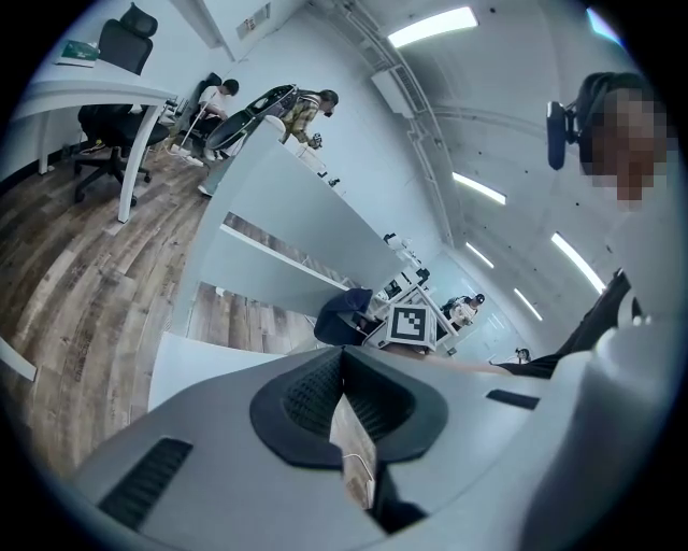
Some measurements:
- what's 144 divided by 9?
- 144 divided by 9 is 16.
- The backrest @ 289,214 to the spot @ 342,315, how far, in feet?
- Close to 0.7ft.
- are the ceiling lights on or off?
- switched on
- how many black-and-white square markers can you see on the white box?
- There is one marker on the box.
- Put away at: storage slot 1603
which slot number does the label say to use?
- slot 1603
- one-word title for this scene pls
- Workspace
